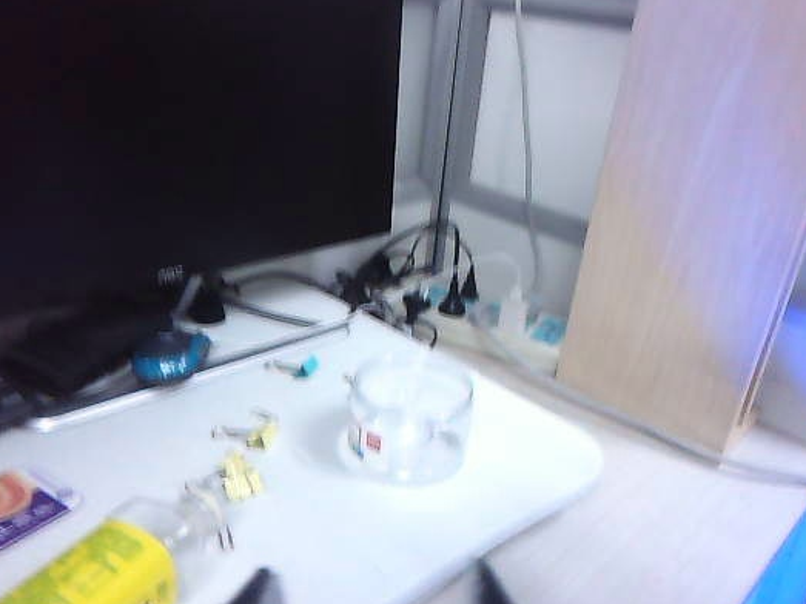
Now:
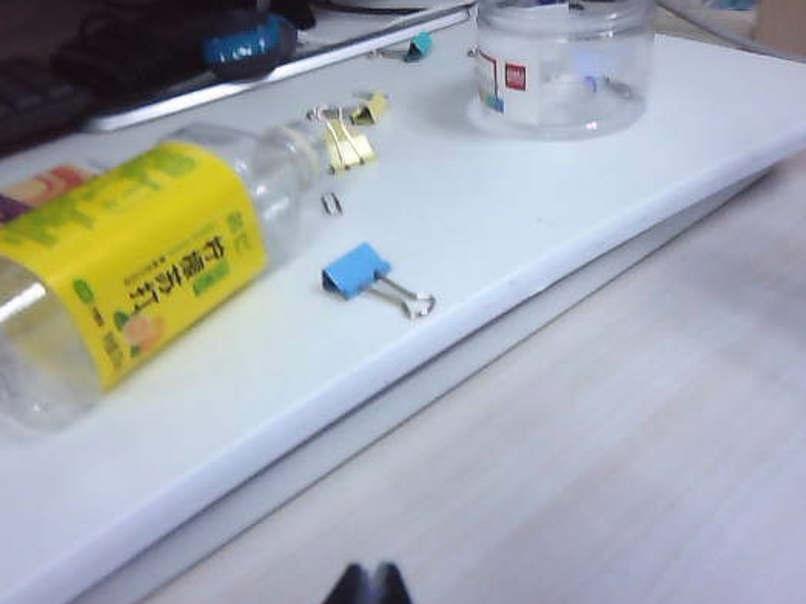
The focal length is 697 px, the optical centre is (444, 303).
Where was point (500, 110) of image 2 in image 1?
[361, 458]
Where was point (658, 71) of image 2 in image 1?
[478, 420]
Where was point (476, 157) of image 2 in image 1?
[339, 498]
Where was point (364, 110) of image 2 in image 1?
[258, 438]
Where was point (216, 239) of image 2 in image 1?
[147, 602]
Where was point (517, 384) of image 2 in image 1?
out of view
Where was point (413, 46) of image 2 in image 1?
[302, 369]
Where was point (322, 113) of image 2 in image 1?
[225, 433]
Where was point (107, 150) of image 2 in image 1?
[44, 457]
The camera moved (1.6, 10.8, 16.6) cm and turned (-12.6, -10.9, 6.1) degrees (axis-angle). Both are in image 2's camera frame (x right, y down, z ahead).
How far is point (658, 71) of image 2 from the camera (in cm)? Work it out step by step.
In image 1: (478, 420)
Lens distortion: small
Corrected for the turn = (478, 420) rotated by (12.6, 10.9, -6.1) degrees = (617, 255)
Parallax in y = 255 - 71 = 184 px
Pixels from centre = 255 - 303 = -48 px
Depth = (focal length * move down - pixels from centre * move ahead) / parallax = (697 * 10.8 - (-48) * 16.6) / 184 = (7527.6 - (-796.8)) / 184 = 8324.4 / 184 = 45.2 cm
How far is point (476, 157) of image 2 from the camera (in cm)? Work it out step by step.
In image 1: (339, 498)
Lens distortion: small
Corrected for the turn = (339, 498) rotated by (12.6, 10.9, -6.1) degrees = (486, 341)
Parallax in y = 341 - 157 = 184 px
Pixels from centre = 341 - 303 = 38 px
Depth = (focal length * move down - pixels from centre * move ahead) / parallax = (697 * 10.8 - 38 * 16.6) / 184 = (7527.6 - 630.8) / 184 = 6896.8 / 184 = 37.5 cm
